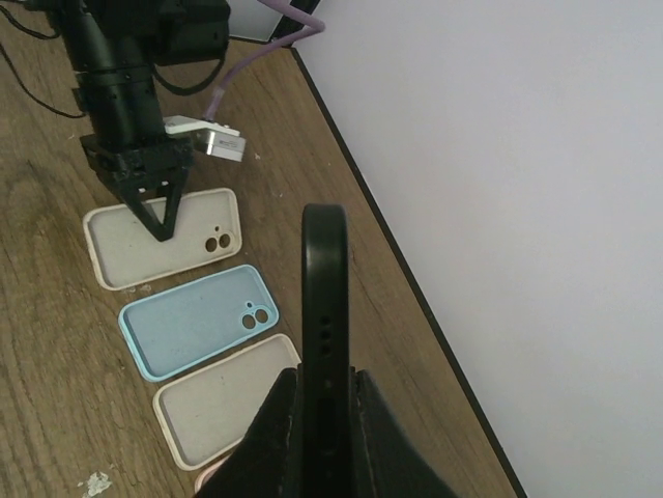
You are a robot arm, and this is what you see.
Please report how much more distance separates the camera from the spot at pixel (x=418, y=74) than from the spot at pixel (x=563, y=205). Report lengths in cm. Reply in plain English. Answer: The spot at pixel (x=418, y=74) is more remote from the camera than the spot at pixel (x=563, y=205) by 10.1 cm.
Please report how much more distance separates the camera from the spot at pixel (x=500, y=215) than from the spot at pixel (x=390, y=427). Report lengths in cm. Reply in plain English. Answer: The spot at pixel (x=500, y=215) is more remote from the camera than the spot at pixel (x=390, y=427) by 46.1 cm.
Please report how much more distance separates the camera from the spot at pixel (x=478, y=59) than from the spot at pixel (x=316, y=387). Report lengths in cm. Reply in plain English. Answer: The spot at pixel (x=478, y=59) is more remote from the camera than the spot at pixel (x=316, y=387) by 42.9 cm.
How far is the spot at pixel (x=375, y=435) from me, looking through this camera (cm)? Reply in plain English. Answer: In this image, the depth of the spot at pixel (x=375, y=435) is roughly 6.5 cm.
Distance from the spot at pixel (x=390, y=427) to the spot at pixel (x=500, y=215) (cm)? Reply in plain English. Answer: As the crow flies, the spot at pixel (x=500, y=215) to the spot at pixel (x=390, y=427) is 51.4 cm.
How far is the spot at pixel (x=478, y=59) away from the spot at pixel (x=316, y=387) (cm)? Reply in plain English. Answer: From the spot at pixel (x=478, y=59) to the spot at pixel (x=316, y=387) it is 53.9 cm.
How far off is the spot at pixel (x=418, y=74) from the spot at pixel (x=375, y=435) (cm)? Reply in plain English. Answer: The distance from the spot at pixel (x=375, y=435) to the spot at pixel (x=418, y=74) is 59.0 cm.
